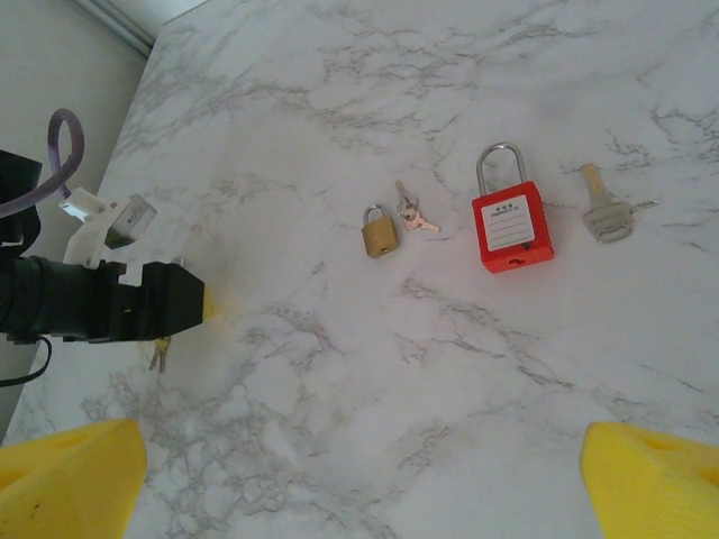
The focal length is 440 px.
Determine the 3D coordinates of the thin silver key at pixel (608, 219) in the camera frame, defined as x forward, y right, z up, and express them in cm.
[24.9, 14.1, 3.0]

